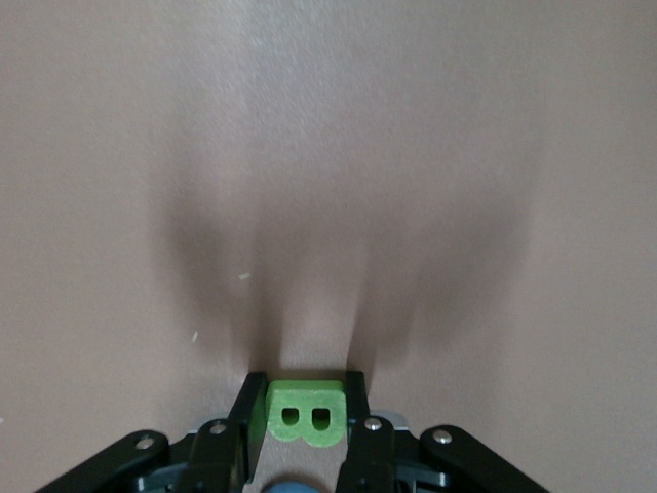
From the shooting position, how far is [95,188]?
143mm

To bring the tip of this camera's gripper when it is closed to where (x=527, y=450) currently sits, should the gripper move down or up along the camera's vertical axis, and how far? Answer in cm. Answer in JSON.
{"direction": "down", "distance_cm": 2.4}

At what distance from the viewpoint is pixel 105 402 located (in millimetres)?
158

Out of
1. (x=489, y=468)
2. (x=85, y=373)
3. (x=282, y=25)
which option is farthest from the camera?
(x=85, y=373)

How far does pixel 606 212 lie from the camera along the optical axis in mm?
146

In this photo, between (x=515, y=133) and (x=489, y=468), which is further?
(x=515, y=133)

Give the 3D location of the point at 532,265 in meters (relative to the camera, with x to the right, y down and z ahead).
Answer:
(0.076, 0.007, 0.150)

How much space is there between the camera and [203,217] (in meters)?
0.145

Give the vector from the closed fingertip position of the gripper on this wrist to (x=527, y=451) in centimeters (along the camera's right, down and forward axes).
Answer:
(9.3, 2.5, 0.0)

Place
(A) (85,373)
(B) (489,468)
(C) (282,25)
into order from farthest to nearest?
(A) (85,373) → (C) (282,25) → (B) (489,468)

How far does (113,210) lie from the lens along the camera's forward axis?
0.144m

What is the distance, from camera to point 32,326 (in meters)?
0.152

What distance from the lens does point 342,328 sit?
0.503 ft

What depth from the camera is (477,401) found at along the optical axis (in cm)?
15.9

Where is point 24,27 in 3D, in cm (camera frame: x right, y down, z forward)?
(-10.3, -7.4, 13.3)

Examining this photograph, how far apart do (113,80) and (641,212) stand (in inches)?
7.72

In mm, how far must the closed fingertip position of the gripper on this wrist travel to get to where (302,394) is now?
17

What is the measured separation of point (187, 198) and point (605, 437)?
0.192 metres

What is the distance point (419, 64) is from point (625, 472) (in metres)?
0.186

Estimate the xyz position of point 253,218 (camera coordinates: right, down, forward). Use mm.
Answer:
(-28, -11, 145)

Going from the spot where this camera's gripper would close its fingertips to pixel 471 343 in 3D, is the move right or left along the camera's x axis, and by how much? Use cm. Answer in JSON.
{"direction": "right", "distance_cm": 6.6}

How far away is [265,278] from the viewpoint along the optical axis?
0.149 m

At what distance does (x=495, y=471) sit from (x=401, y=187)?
9.1cm

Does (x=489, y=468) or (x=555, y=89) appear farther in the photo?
(x=555, y=89)

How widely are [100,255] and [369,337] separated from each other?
106 mm

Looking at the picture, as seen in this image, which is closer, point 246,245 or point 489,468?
point 489,468

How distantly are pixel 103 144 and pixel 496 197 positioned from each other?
0.143 metres
